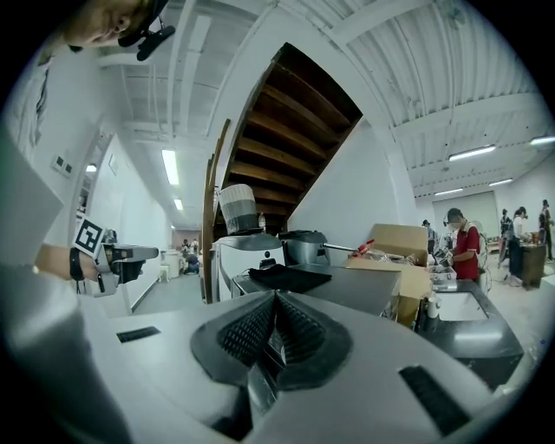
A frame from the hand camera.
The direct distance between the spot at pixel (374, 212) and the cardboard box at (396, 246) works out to 1.6 feet.
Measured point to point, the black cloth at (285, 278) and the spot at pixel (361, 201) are 4.7 feet apart.
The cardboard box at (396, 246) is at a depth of 3.2 feet.
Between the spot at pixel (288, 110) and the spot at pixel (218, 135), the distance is 3.0 feet.
